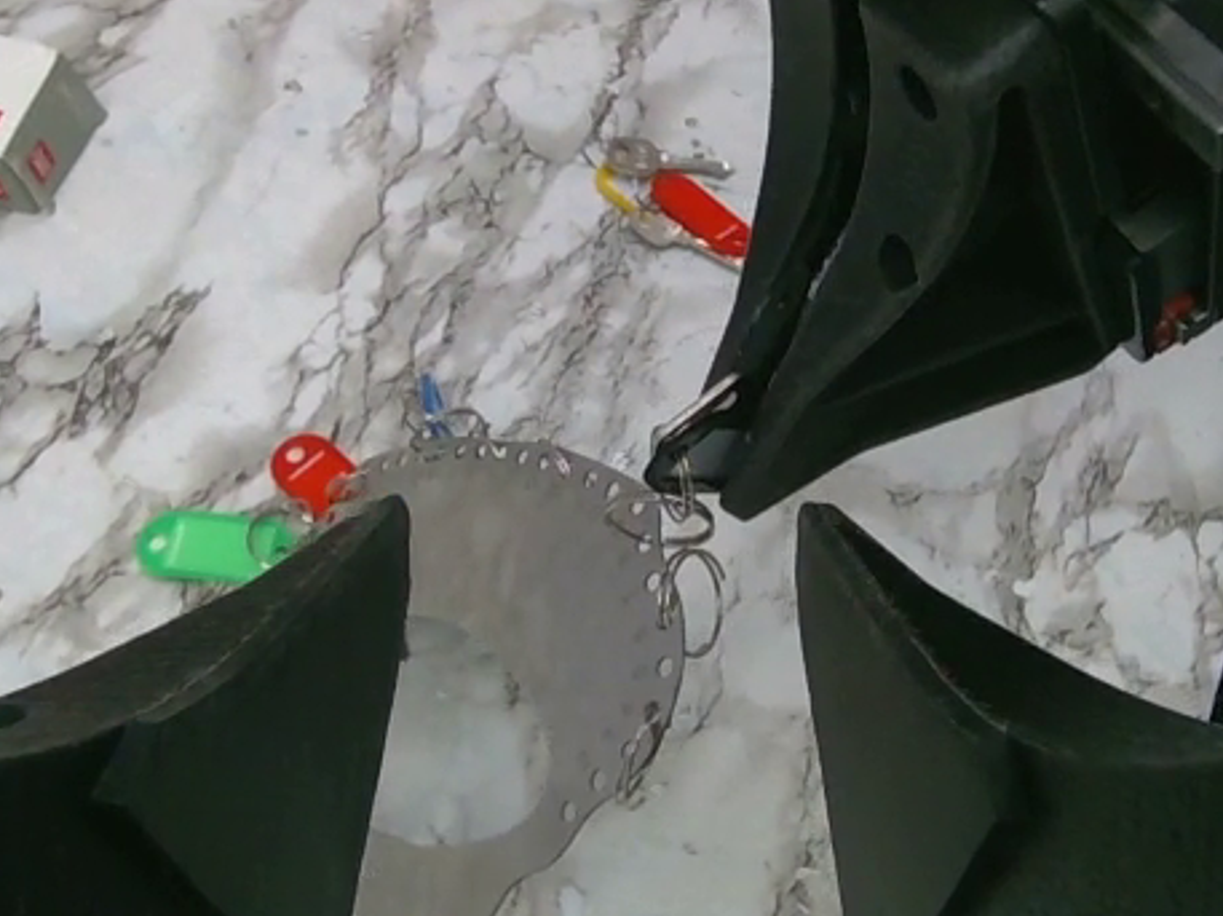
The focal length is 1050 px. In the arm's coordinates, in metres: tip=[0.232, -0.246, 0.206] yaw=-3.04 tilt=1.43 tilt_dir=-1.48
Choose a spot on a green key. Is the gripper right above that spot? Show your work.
Green key: pixel (185, 545)
Where the gripper would land: (571, 694)
Offset right in the picture ~ -0.118 m
Offset up in the picture ~ 0.069 m
Picture right, in the arm's axes = (cos(yaw), sin(yaw)) = (cos(-3.04), sin(-3.04)) = (-0.995, -0.101)
Picture up, in the arm's axes = (-sin(yaw), cos(yaw)) = (0.101, -0.995)
Move = offset right * picture right + offset up * picture up = -0.118 * (-0.995, -0.101) + 0.069 * (0.101, -0.995) = (0.124, -0.057) m
Goal = tip + move = (0.232, -0.246) + (0.124, -0.057) = (0.356, -0.303) m
Distance to move = sqrt(0.124**2 + (-0.057)**2) = 0.136 m
Lined up (within 0.02 m)? 0.136 >= 0.02, so no
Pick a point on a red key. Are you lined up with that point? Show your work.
Red key: pixel (309, 470)
Where the gripper would land: (571, 694)
Offset right in the picture ~ -0.085 m
Offset up in the picture ~ 0.097 m
Picture right, in the arm's axes = (cos(yaw), sin(yaw)) = (cos(-3.04), sin(-3.04)) = (-0.995, -0.101)
Picture up, in the arm's axes = (-sin(yaw), cos(yaw)) = (0.101, -0.995)
Move = offset right * picture right + offset up * picture up = -0.085 * (-0.995, -0.101) + 0.097 * (0.101, -0.995) = (0.094, -0.088) m
Goal = tip + move = (0.232, -0.246) + (0.094, -0.088) = (0.326, -0.334) m
Distance to move = sqrt(0.094**2 + (-0.088)**2) = 0.129 m
Lined up (within 0.02 m)? 0.129 >= 0.02, so no
